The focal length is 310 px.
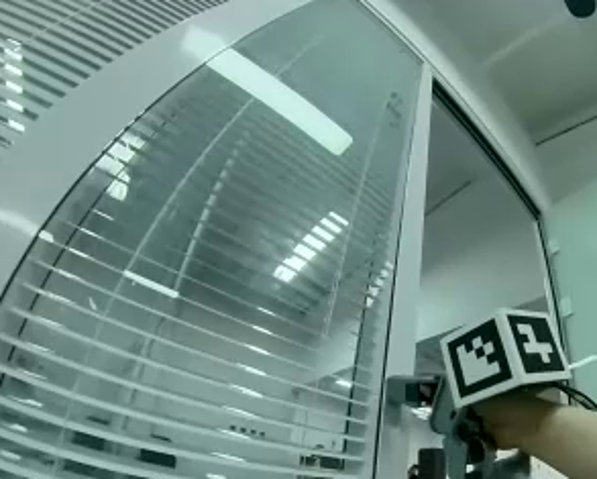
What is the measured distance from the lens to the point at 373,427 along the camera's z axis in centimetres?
29.9

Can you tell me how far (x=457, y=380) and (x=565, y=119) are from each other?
3.052 metres

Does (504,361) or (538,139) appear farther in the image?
(538,139)

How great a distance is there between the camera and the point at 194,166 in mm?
400

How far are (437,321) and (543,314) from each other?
90.71 inches

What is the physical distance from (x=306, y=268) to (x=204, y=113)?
9.92 inches

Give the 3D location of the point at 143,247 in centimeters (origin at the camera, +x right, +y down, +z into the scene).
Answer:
(-15.3, 0.2, 32.3)

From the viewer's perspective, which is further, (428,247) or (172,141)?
(428,247)

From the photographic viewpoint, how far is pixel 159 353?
279mm

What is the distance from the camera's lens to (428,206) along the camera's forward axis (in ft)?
10.590

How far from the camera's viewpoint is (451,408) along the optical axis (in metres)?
0.201

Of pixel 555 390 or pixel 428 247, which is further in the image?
pixel 428 247

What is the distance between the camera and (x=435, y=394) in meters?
0.234

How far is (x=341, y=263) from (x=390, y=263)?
86 millimetres

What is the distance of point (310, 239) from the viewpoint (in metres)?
0.425

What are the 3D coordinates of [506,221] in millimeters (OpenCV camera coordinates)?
(1591, -247, 2137)

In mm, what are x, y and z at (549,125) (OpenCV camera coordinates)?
(2007, -1185, 2183)

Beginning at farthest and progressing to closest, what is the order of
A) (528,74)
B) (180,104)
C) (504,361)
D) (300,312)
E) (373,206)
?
(528,74)
(373,206)
(180,104)
(300,312)
(504,361)

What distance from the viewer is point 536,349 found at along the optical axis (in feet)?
0.557

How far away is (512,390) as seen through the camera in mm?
163

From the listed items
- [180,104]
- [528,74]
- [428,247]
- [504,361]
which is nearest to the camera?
[504,361]

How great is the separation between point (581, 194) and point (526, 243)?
82.2cm

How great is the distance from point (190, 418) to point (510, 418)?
286 mm
